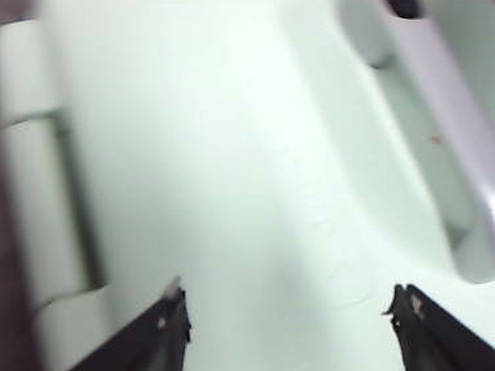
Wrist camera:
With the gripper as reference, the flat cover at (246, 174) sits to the left.
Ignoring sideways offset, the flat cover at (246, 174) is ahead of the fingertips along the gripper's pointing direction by 12.1 cm.
